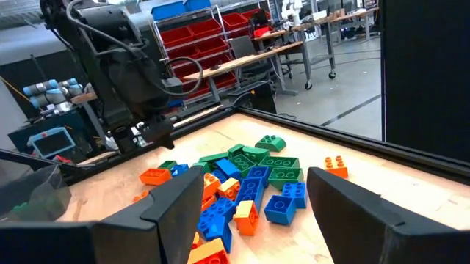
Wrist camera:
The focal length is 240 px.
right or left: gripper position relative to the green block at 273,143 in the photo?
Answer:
left
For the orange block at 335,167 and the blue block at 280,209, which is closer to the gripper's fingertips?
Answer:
the blue block
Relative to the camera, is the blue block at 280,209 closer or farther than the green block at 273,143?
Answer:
closer
